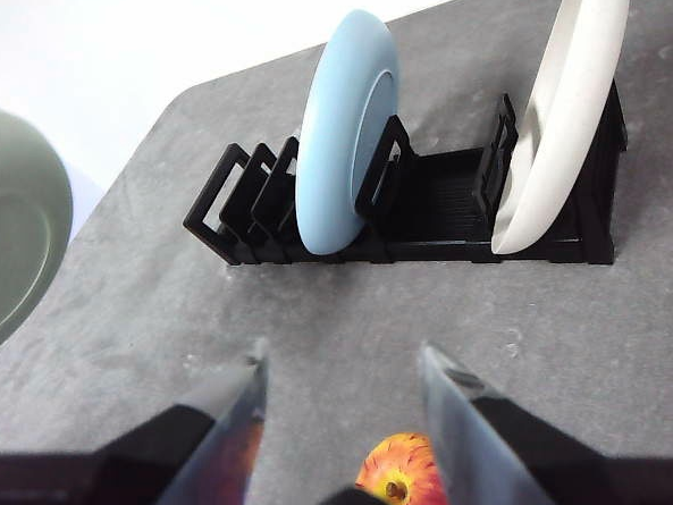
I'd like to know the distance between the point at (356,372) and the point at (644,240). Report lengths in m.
It comes to 0.230 m.
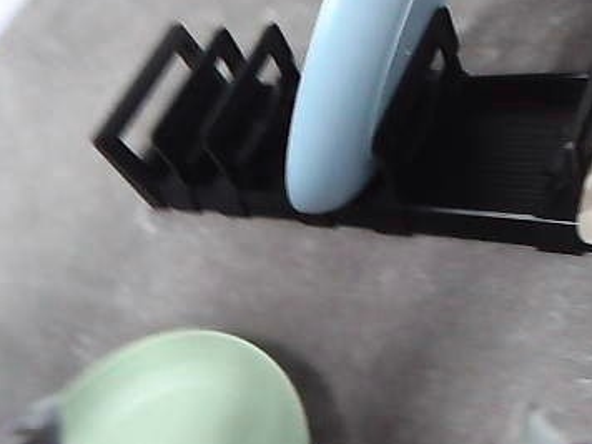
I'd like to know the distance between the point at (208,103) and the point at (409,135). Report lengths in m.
It comes to 0.160 m.
